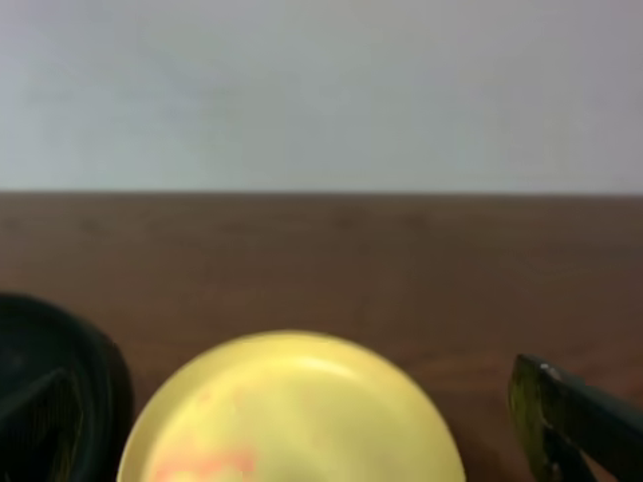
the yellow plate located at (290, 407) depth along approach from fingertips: 15 centimeters
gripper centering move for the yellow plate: right: 0 centimeters, then down: 16 centimeters
